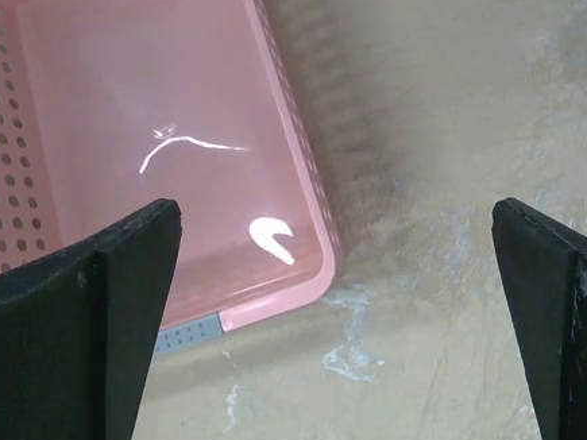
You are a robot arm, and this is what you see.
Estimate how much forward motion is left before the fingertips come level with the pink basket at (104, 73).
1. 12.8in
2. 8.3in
2. 8.3in

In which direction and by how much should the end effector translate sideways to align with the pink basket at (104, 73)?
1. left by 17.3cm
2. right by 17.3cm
1. left by 17.3cm

